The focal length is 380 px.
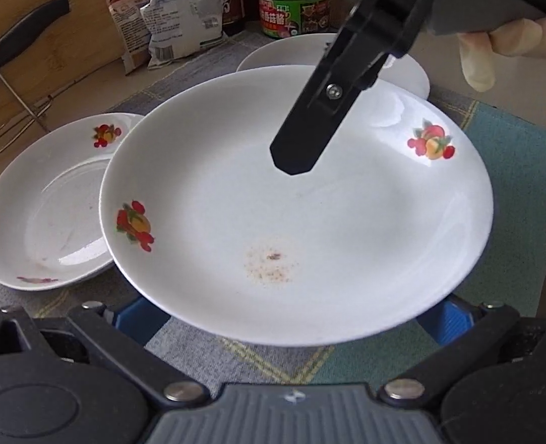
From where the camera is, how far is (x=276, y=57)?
0.375m

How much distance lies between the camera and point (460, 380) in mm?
66

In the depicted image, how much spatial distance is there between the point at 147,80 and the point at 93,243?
0.829 feet

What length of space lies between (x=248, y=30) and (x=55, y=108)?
0.912 feet

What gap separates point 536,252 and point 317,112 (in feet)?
0.665

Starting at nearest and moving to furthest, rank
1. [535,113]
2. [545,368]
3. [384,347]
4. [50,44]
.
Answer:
[545,368], [384,347], [50,44], [535,113]

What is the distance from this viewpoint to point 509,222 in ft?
0.786

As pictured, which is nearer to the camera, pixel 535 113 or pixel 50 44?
pixel 50 44

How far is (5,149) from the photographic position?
1.116 feet

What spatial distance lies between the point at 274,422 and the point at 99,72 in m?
0.507

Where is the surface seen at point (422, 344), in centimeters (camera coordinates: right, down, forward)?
(7.7, 6.6, 18.0)

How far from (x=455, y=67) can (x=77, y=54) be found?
0.422m

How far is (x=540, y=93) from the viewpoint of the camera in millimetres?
355

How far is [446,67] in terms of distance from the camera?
0.382 metres

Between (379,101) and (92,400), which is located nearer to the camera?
(92,400)

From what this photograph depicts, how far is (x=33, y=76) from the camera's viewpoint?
29.6 cm

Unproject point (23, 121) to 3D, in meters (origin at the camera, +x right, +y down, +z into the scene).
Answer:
(-0.289, -0.106, 0.354)

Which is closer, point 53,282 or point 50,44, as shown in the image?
point 53,282

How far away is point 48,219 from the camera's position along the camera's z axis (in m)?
0.257

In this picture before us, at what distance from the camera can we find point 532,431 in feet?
0.141

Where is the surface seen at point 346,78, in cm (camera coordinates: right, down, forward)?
(2.3, -4.6, 11.4)

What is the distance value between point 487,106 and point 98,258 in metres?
0.382

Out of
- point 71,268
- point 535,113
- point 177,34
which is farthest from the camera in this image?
point 177,34
